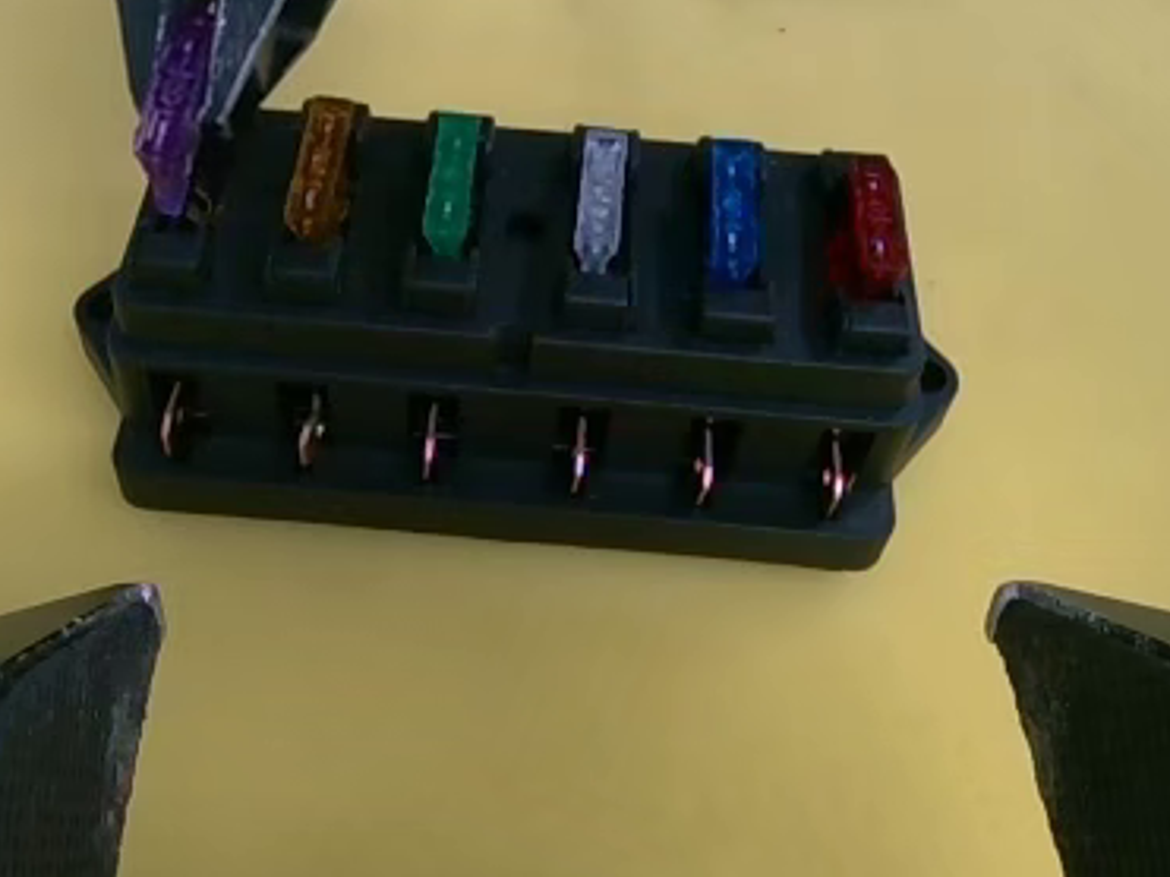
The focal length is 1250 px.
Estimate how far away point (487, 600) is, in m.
0.16
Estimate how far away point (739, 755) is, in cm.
14.3
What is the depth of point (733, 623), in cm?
15.5
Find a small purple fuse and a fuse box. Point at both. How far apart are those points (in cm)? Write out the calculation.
Small purple fuse: at (171, 121), depth ≈ 13.1 cm
Fuse box: at (452, 320), depth ≈ 14.1 cm
Offset in the image plane ≈ 3.5 cm
Depth offset = 14.1 − 13.1 = 1.0 cm
Total distance = √(offset in the image plane² + depth offset²) = √(3.5² + 1.0²) = 3.6 cm
